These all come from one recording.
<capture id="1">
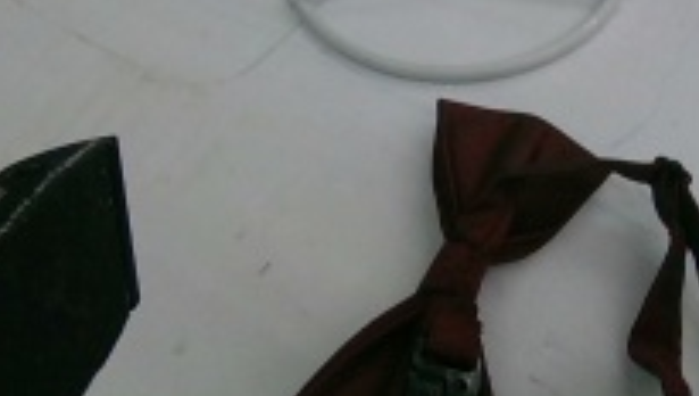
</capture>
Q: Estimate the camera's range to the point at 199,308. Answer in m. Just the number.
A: 0.225
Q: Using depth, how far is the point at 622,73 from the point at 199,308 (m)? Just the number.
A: 0.160
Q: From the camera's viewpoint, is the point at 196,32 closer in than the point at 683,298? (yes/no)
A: no
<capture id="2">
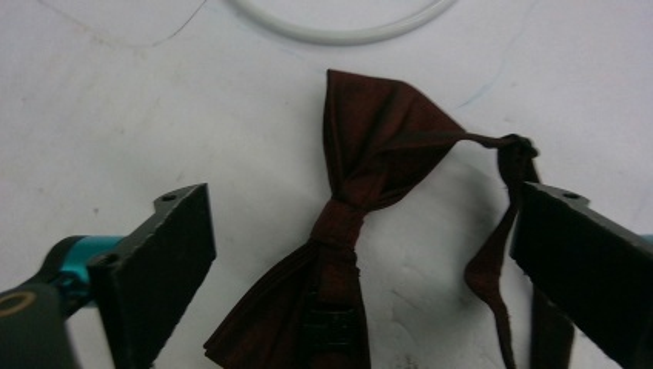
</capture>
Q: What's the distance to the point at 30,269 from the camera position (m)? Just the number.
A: 0.134
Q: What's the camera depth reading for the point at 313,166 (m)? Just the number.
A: 0.138
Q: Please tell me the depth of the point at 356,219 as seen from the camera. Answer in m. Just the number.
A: 0.117
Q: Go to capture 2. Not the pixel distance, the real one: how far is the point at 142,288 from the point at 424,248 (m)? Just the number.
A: 0.100
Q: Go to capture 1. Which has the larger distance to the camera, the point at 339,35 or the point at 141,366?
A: point at 339,35
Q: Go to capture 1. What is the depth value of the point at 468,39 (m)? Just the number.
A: 0.267
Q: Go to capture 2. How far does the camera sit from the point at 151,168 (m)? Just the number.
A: 0.141
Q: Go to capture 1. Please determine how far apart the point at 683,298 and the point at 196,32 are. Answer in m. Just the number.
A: 0.196
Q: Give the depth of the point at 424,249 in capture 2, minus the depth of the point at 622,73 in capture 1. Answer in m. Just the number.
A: -0.120
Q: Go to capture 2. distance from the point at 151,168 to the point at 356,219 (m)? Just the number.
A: 0.089
